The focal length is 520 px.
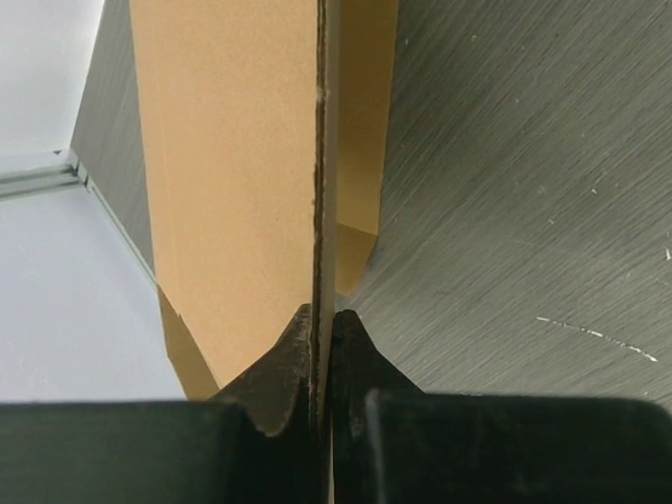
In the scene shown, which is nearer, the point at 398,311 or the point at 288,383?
the point at 288,383

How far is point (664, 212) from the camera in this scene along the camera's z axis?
1.037ft

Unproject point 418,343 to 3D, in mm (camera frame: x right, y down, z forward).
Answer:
(73, 81, 464)

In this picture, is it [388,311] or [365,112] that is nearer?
[365,112]

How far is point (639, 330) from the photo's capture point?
343 millimetres

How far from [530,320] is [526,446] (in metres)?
0.38

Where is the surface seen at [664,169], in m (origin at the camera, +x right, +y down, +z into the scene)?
(0.195, -0.049, 0.310)

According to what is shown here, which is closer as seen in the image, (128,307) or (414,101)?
(414,101)

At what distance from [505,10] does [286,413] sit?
34.3 centimetres

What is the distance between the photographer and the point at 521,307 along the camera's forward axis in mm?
392

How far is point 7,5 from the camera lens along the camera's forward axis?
581mm

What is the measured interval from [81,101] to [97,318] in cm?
30.8

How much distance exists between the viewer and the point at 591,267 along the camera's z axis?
352 mm

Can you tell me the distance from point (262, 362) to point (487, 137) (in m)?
0.32

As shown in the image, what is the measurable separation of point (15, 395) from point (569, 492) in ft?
2.46

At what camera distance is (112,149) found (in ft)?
2.33

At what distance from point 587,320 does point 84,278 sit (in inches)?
27.30

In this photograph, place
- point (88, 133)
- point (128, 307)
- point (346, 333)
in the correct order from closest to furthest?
point (346, 333), point (88, 133), point (128, 307)

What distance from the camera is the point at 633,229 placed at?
1.080 ft

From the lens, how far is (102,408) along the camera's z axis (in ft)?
0.11

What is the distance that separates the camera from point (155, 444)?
0.03 m

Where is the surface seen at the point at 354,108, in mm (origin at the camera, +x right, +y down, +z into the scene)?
(14, -114, 418)

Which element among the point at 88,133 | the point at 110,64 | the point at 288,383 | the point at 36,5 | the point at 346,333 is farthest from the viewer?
the point at 88,133
